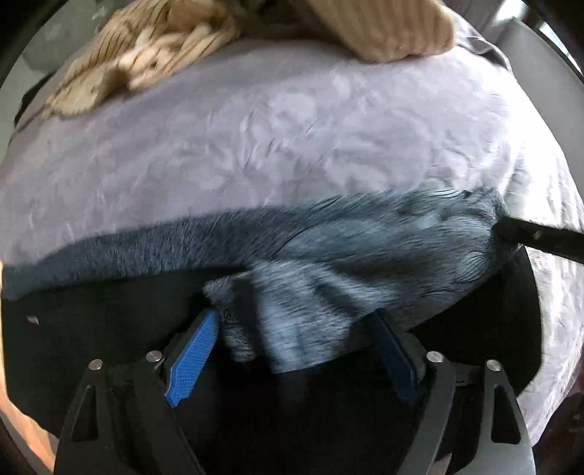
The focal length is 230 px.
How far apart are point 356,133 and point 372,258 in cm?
9.2

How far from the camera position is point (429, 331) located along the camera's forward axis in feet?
0.381

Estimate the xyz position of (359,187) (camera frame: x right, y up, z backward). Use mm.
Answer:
(41, 38, -134)

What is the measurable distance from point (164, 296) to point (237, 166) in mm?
94

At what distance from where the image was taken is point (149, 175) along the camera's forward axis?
0.137 metres

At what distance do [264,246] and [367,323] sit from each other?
70mm

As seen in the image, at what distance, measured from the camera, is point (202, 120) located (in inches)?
5.85

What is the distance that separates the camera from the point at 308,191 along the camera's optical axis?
13.5 centimetres

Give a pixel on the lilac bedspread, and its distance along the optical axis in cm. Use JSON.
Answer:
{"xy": [274, 139], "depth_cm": 14.3}

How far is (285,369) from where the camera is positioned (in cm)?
11.1

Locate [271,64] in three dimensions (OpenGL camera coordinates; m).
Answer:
(-0.022, 0.186, -0.171)

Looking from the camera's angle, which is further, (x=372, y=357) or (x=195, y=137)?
(x=195, y=137)

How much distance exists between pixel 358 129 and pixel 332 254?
9.9 centimetres

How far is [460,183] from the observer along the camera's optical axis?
0.139m

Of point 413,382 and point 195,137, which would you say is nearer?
point 413,382

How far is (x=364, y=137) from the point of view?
14.3 cm

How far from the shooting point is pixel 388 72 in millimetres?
175

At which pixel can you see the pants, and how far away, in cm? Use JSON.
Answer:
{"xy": [329, 252], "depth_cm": 12.1}

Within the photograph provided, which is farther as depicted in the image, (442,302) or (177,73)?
(177,73)
